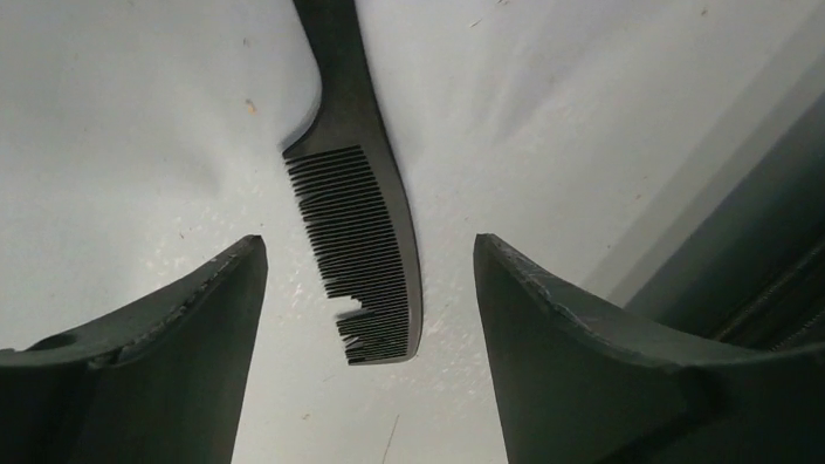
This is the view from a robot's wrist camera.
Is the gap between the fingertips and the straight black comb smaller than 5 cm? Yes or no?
yes
